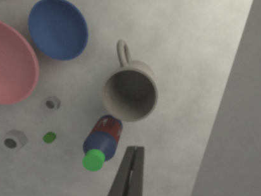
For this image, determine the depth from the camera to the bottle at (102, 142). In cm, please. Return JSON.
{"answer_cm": 26.8}
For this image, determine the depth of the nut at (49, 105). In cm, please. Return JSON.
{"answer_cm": 35.4}
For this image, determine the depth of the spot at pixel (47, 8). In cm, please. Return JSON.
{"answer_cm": 28.9}
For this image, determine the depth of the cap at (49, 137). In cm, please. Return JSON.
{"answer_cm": 36.9}
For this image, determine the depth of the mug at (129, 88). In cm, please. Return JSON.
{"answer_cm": 32.6}
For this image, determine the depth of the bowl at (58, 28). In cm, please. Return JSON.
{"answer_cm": 30.7}
